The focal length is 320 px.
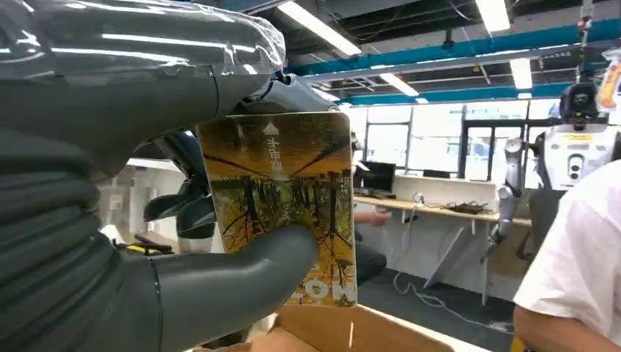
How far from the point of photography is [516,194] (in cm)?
167.9

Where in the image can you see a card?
(282,199)
